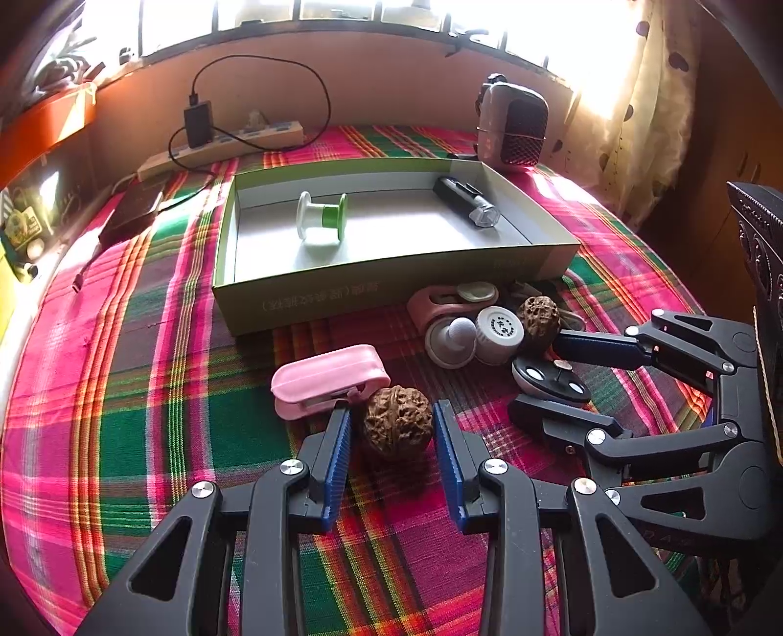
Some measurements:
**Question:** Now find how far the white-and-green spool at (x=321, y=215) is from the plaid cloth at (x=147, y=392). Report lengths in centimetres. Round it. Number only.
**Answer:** 15

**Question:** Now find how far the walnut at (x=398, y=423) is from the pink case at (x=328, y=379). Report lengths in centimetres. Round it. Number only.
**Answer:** 3

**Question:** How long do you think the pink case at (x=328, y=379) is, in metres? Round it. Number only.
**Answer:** 0.05

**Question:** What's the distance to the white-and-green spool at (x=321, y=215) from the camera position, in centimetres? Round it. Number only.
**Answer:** 19

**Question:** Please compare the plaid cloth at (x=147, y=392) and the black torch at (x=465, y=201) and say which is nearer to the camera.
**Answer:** plaid cloth

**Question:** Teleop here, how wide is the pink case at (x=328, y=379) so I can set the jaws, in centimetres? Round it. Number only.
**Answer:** 2

